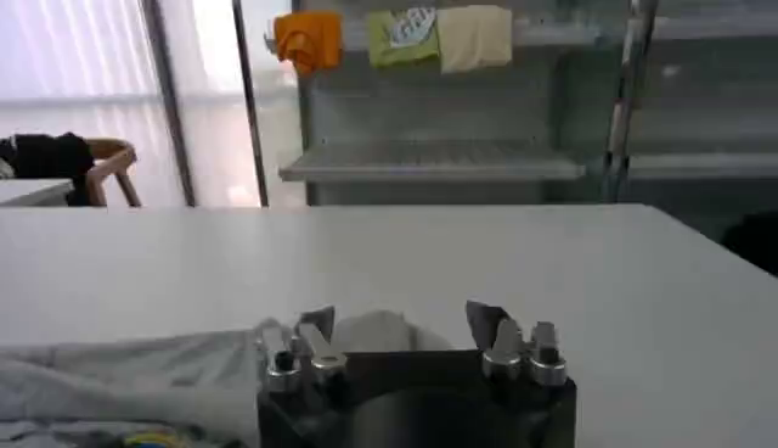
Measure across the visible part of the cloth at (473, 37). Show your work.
Real size ≈ 18.5 cm
Opposite edges: (440, 41), (511, 34)
Size in pixels = √((511 − 440)² + (41 − 34)²) = 71 px
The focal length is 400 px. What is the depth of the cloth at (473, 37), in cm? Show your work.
Depth = focal length × real size / size in pixels = 400 × 18.5 / 71 = 104.2 cm
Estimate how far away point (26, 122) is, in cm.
192.0
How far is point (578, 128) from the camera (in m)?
1.367
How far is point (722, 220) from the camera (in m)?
1.471
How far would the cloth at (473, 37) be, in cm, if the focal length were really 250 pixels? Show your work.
Depth = focal length × real size / size in pixels = 250 × 18.5 / 71 = 65.1 cm
